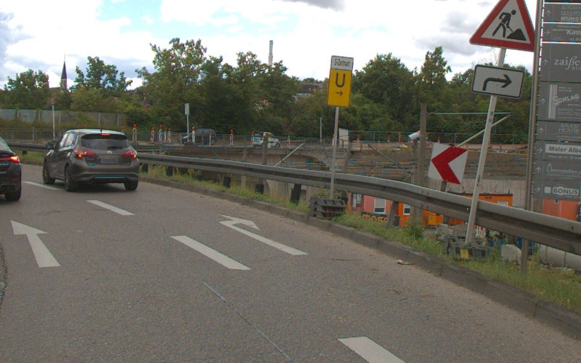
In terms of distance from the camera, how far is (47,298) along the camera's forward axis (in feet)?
23.6

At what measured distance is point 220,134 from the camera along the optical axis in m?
76.3

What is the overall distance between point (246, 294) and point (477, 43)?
395 cm

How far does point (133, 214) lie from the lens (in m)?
14.4

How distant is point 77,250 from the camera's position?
1011 cm

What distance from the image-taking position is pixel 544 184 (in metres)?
8.29

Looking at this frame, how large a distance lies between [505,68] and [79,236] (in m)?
6.57

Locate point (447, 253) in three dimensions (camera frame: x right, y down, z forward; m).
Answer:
(1.93, 0.84, 9.33)

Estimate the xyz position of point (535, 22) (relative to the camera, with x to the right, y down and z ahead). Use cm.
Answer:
(281, -174, 857)

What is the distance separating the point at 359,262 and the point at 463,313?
2859mm

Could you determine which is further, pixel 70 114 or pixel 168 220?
pixel 70 114

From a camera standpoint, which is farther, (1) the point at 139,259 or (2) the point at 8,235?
(2) the point at 8,235

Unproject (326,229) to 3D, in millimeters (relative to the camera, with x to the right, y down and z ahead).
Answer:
(586, 754, 12408)

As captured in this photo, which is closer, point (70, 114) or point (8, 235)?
point (8, 235)

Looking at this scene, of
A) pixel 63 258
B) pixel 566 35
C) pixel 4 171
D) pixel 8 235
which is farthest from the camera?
pixel 4 171

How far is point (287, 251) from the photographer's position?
1008cm

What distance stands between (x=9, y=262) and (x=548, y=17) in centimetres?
687

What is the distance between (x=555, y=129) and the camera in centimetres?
834

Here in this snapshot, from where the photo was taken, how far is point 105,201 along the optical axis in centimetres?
1690

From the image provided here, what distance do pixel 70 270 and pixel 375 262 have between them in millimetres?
3598

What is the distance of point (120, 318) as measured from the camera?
6386 mm

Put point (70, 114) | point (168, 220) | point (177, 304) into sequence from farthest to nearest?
point (70, 114) → point (168, 220) → point (177, 304)

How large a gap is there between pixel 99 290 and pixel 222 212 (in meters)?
7.49
